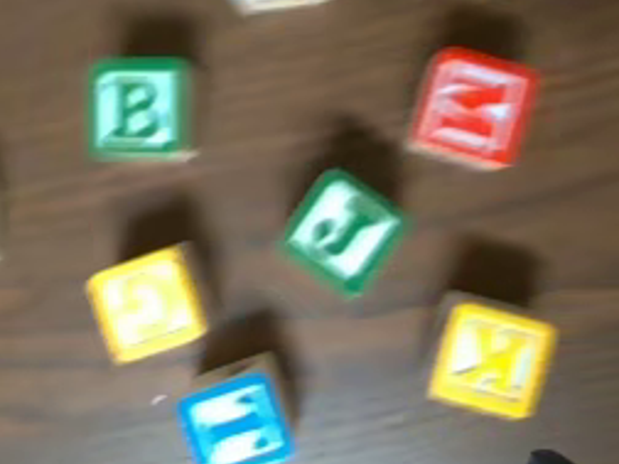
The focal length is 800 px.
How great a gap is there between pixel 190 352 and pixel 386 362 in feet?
0.229

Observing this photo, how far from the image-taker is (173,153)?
0.254m

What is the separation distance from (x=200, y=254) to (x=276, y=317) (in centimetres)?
3.5

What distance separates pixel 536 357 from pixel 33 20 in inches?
8.10

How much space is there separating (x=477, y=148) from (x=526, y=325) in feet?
0.183

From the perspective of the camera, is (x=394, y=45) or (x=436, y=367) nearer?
(x=436, y=367)

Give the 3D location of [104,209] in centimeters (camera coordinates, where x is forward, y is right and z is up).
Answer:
(28.3, -7.4, 0.8)

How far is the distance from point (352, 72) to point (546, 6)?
6.7 cm

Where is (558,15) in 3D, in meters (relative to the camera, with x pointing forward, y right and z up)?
(0.273, 0.082, 0.071)

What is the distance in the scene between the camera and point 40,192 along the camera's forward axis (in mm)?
283

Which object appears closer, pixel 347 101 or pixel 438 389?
pixel 438 389

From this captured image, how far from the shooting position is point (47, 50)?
0.281m

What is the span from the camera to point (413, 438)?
0.282 metres

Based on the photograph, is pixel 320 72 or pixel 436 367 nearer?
pixel 436 367

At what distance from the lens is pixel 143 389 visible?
0.285 meters

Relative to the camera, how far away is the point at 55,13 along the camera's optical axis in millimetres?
280

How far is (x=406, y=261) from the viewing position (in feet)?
0.916

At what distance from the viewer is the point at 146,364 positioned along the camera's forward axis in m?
0.285

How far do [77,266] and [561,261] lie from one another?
16.9cm

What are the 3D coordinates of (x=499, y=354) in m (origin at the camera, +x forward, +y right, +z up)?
(0.250, 0.058, -0.038)

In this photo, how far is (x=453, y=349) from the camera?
25.0cm
